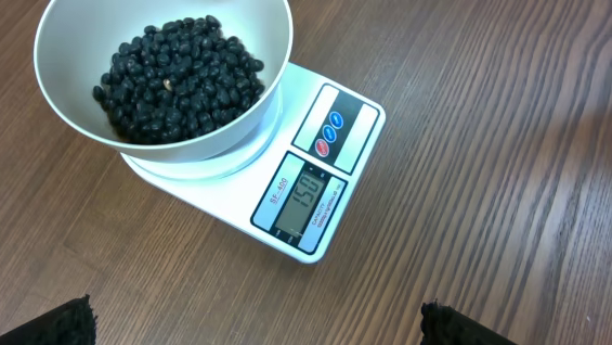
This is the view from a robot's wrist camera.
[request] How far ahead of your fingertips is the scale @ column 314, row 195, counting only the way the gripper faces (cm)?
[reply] 18.1
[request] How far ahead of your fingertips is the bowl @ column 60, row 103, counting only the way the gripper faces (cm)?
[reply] 15.2
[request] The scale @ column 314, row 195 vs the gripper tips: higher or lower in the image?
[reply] higher
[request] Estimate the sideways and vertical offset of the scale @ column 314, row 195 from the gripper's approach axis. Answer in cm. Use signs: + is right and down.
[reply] (3.9, 5.1)
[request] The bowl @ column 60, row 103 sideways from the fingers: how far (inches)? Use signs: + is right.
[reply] -5.1
